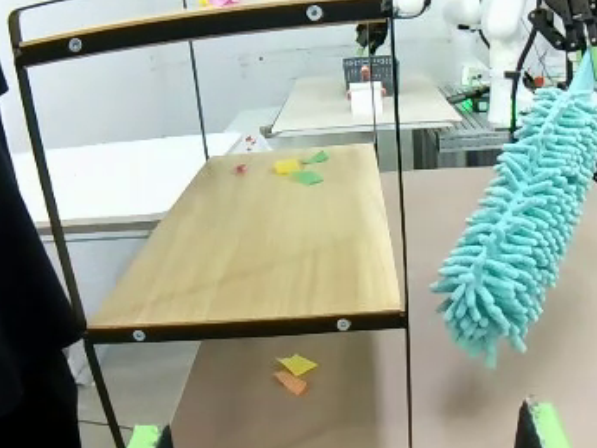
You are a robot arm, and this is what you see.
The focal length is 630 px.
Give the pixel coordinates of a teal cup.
can't see any teal cup
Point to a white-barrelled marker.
not in frame
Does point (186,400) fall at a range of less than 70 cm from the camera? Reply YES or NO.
YES
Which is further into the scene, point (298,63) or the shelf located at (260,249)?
point (298,63)
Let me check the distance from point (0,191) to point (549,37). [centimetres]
63.1 cm
